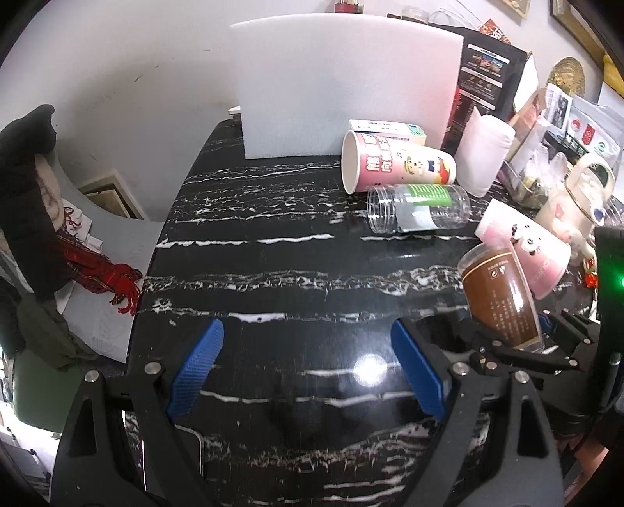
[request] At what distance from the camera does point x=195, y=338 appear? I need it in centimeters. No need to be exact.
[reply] 9
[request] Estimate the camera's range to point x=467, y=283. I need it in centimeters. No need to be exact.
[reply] 17
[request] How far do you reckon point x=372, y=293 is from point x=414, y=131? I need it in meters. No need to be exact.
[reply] 0.26
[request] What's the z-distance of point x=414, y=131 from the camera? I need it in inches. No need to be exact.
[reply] 13
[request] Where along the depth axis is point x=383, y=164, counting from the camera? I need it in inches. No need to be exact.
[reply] 11
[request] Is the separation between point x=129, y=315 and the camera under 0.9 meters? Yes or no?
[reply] Yes.
